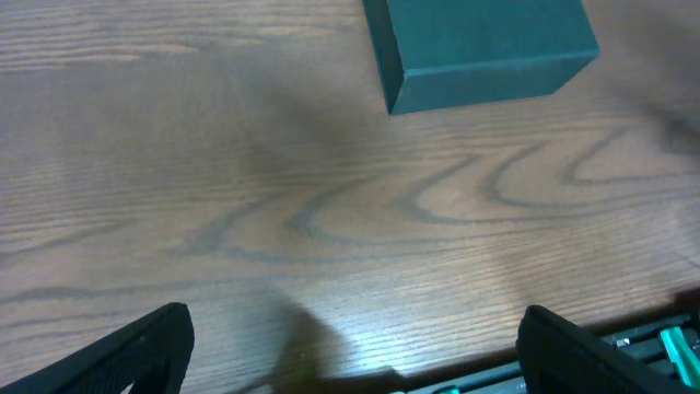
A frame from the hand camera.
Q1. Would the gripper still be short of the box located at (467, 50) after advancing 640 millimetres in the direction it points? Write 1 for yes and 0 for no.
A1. 0

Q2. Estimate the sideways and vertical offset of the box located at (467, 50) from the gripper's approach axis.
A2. 10.7 centimetres to the right / 4.9 centimetres up

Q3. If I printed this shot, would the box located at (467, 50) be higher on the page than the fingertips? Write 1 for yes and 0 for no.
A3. 1

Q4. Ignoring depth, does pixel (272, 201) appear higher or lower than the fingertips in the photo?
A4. higher

